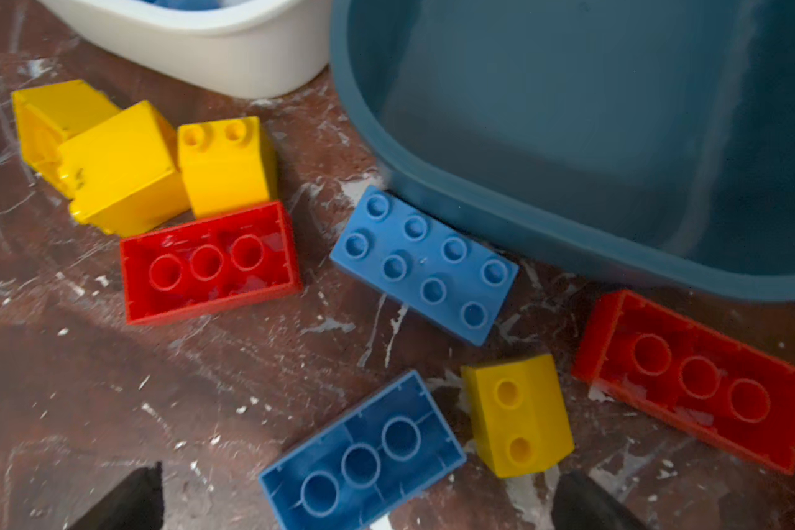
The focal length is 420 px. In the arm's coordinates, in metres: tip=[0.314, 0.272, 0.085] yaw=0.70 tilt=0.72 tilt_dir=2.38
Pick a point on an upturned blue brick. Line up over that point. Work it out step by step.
Upturned blue brick: at (362, 471)
Where the gripper would land: (369, 445)
Gap right in the picture ≈ -0.002 m
Gap up in the picture ≈ -0.009 m
Picture right, in the arm's axes = (cos(yaw), sin(yaw)) = (cos(0.70), sin(0.70)) = (0.765, 0.644)
Picture up, in the arm's axes = (-sin(yaw), cos(yaw)) = (-0.644, 0.765)
Move = gap right * picture right + gap up * picture up = -0.002 * (0.765, 0.644) + (-0.009) * (-0.644, 0.765) = (0.004, -0.008) m
New position = tip + move = (0.314, 0.272) + (0.004, -0.008) = (0.318, 0.264) m
Length of the move = sqrt(0.004^2 + (-0.008)^2) = 0.009 m
Lined up to begin with (within 0.02 m)? 0.009 < 0.02, so yes
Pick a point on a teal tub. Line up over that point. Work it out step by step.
Teal tub: at (546, 235)
Where the gripper would land: (369, 445)
Gap right in the picture ≈ 0.050 m
Gap up in the picture ≈ 0.056 m
Picture right, in the arm's axes = (cos(yaw), sin(yaw)) = (cos(0.70), sin(0.70)) = (0.765, 0.644)
Picture up, in the arm's axes = (-sin(yaw), cos(yaw)) = (-0.644, 0.765)
Move = gap right * picture right + gap up * picture up = 0.050 * (0.765, 0.644) + 0.056 * (-0.644, 0.765) = (0.002, 0.075) m
New position = tip + move = (0.314, 0.272) + (0.002, 0.075) = (0.316, 0.347) m
Length of the move = sqrt(0.002^2 + 0.075^2) = 0.075 m
Lined up to begin with (within 0.02 m)? 0.075 >= 0.02, so no
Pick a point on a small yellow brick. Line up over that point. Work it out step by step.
Small yellow brick: at (521, 415)
Where the gripper would land: (369, 445)
Gap right in the picture ≈ 0.049 m
Gap up in the picture ≈ 0.011 m
Picture right, in the arm's axes = (cos(yaw), sin(yaw)) = (cos(0.70), sin(0.70)) = (0.765, 0.644)
Picture up, in the arm's axes = (-sin(yaw), cos(yaw)) = (-0.644, 0.765)
Move = gap right * picture right + gap up * picture up = 0.049 * (0.765, 0.644) + 0.011 * (-0.644, 0.765) = (0.030, 0.040) m
New position = tip + move = (0.314, 0.272) + (0.030, 0.040) = (0.344, 0.312) m
Length of the move = sqrt(0.030^2 + 0.040^2) = 0.050 m
Lined up to begin with (within 0.02 m)? 0.050 >= 0.02, so no
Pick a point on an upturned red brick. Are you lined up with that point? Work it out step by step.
Upturned red brick: at (210, 260)
Where the gripper would land: (369, 445)
Gap right in the picture ≈ -0.062 m
Gap up in the picture ≈ 0.061 m
Picture right, in the arm's axes = (cos(yaw), sin(yaw)) = (cos(0.70), sin(0.70)) = (0.765, 0.644)
Picture up, in the arm's axes = (-sin(yaw), cos(yaw)) = (-0.644, 0.765)
Move = gap right * picture right + gap up * picture up = -0.062 * (0.765, 0.644) + 0.061 * (-0.644, 0.765) = (-0.087, 0.007) m
New position = tip + move = (0.314, 0.272) + (-0.087, 0.007) = (0.227, 0.279) m
Length of the move = sqrt((-0.087)^2 + 0.007^2) = 0.087 m
Lined up (within 0.02 m)? 0.087 >= 0.02, so no
